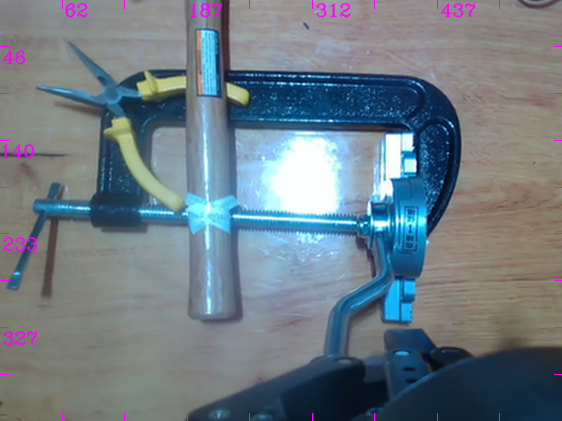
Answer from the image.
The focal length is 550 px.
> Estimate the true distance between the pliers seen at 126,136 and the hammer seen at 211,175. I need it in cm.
Roughly 7.6 centimetres.
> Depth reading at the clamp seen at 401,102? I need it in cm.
Roughly 45.5 centimetres.
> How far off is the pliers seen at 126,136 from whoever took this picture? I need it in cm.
Roughly 44.3 centimetres.
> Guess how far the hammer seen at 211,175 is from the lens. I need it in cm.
Roughly 42.9 centimetres.
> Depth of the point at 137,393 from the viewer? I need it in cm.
Roughly 46.0 centimetres.
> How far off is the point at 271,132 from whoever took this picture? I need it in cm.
Roughly 47.3 centimetres.
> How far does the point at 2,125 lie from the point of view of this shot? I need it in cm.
Roughly 49.0 centimetres.
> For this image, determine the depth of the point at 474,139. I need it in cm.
Roughly 45.9 centimetres.
